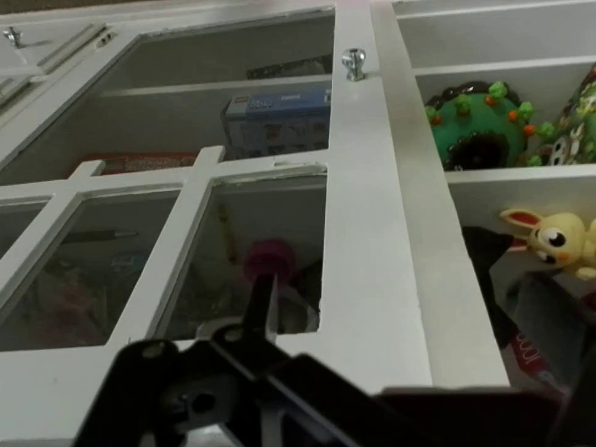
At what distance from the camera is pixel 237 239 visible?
1.616 feet

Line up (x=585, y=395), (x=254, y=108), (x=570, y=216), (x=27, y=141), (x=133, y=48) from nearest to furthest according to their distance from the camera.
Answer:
1. (x=585, y=395)
2. (x=570, y=216)
3. (x=27, y=141)
4. (x=254, y=108)
5. (x=133, y=48)

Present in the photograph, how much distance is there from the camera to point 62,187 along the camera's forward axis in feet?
1.54

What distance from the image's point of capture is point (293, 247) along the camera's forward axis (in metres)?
0.49

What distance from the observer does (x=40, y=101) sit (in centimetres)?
68.8

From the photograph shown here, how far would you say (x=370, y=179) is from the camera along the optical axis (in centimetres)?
38.2

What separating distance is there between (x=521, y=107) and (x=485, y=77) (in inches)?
2.73

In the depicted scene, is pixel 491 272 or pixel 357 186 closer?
pixel 357 186

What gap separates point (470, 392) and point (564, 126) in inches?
28.40

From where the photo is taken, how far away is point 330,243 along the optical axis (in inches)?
12.84

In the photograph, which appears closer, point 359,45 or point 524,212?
point 524,212

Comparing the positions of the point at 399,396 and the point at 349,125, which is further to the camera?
the point at 349,125

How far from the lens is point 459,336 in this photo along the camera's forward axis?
0.914 feet

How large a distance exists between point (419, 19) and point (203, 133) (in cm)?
49.9

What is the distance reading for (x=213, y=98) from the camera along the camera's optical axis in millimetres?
726

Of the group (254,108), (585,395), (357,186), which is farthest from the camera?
(254,108)

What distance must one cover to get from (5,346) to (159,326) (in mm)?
126

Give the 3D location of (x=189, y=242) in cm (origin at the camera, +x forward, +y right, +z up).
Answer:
(37.0, -8.7, -1.5)

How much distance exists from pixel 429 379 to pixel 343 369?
0.04 meters

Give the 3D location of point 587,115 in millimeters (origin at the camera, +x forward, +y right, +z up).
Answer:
(637, 414, 154)

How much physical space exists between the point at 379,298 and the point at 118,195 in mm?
299

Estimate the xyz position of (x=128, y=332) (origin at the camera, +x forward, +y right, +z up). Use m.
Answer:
(0.295, -0.108, -0.070)

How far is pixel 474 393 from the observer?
0.311 feet
